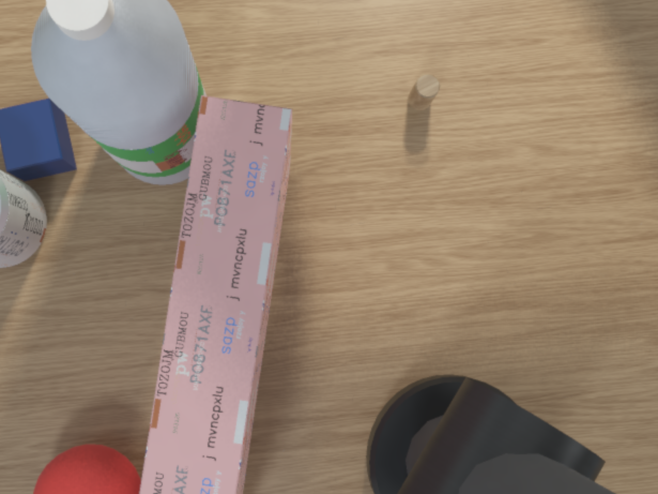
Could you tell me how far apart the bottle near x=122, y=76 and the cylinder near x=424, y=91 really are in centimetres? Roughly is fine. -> The segment joining the bottle near x=122, y=76 and the cylinder near x=424, y=91 has a length of 30 centimeters.
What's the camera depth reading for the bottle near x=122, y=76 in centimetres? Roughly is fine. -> The distance between the camera and the bottle near x=122, y=76 comes out to 48 centimeters.
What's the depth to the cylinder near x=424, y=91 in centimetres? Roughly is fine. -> The range from the camera to the cylinder near x=424, y=91 is 71 centimeters.
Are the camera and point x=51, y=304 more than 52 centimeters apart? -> Yes
